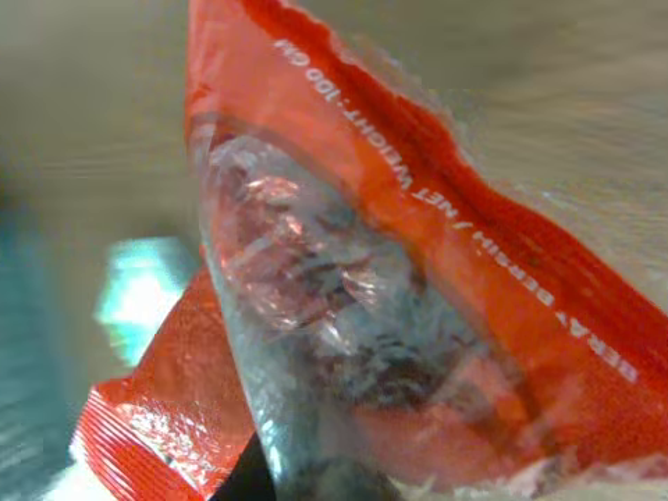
Q1. hey which is further back, the surface at (601, 21) or the surface at (370, 34)
A1. The surface at (370, 34) sits farther back.

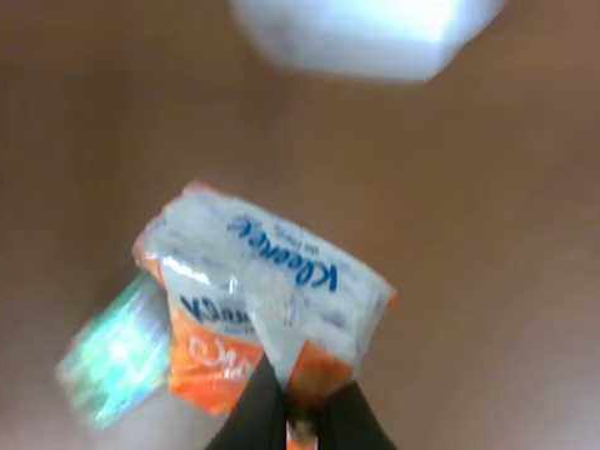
Q2. hey which is further back, the surface at (261, 154) or the surface at (470, 333)
A2. The surface at (261, 154) sits farther back.

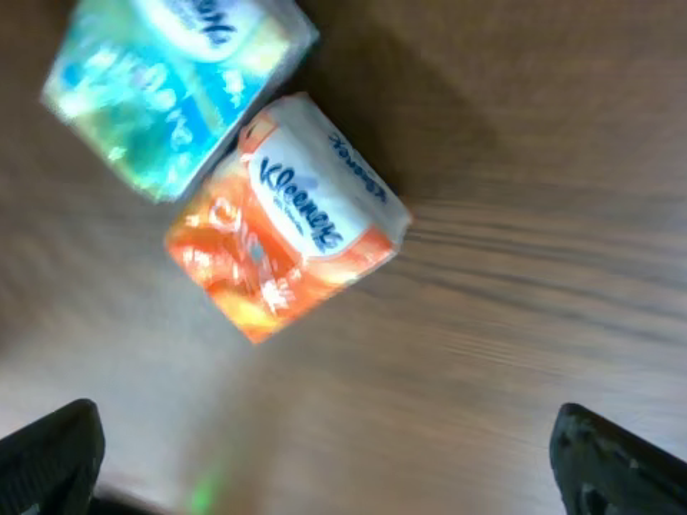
Q3. hey which is further back, the surface at (463, 253) or the surface at (212, 110)
A3. The surface at (463, 253) sits farther back.

